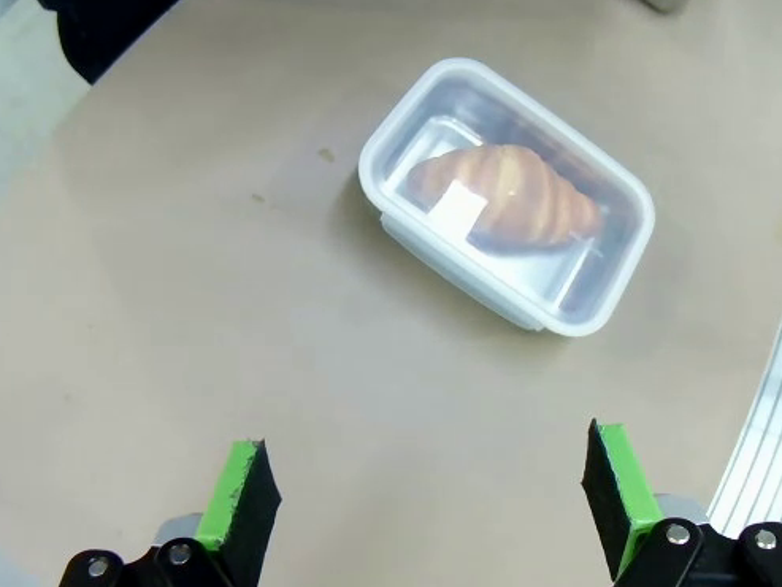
Prompt: How wide is the container at (x=497, y=194), so I know how far to open the claw?
(1) 289 mm
(2) 136 mm
Response: 2

Prompt: What depth does the camera see the container at (x=497, y=194) at?
(1) 1065 mm
(2) 758 mm
(3) 384 mm
(4) 540 mm
Response: 3

Prompt: The container at (x=497, y=194) — real length?
(1) 35 mm
(2) 194 mm
(3) 110 mm
(4) 62 mm
Response: 2

